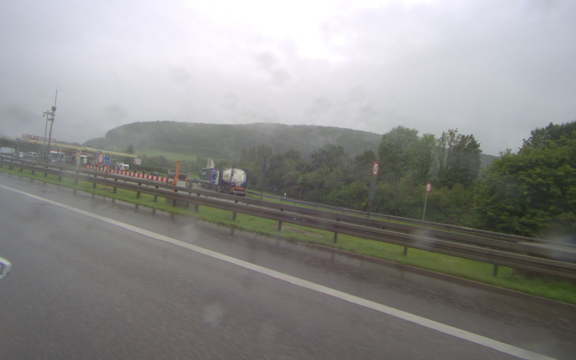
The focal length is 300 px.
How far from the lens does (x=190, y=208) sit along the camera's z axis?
1321 cm

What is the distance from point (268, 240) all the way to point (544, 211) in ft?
65.0

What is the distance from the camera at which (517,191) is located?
20.6 m

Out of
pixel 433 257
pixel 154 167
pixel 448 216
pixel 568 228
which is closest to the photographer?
pixel 433 257

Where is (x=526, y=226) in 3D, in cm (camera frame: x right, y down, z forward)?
(1757, 274, 2190)

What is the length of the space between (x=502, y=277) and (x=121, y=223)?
954 centimetres

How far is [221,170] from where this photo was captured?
186 ft

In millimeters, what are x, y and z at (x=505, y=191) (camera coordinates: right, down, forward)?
(15482, 224, 21198)

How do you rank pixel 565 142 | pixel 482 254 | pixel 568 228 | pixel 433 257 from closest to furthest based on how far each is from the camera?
pixel 482 254
pixel 433 257
pixel 568 228
pixel 565 142

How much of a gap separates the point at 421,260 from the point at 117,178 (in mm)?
16150

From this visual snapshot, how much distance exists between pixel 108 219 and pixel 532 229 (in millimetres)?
23631

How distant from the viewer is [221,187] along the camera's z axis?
47.3m

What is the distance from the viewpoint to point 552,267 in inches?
244

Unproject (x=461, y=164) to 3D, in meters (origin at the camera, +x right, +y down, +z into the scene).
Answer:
(40.66, -5.37, 69.87)

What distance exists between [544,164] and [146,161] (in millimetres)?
24929

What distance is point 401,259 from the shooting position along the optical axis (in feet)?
24.0

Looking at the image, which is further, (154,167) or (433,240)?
(154,167)

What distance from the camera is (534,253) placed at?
6.68 metres

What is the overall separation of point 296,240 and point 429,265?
3.55m

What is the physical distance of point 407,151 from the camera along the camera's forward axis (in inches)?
3099

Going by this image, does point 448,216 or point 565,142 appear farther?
point 448,216

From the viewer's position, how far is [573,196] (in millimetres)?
18341

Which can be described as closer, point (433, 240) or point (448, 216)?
point (433, 240)
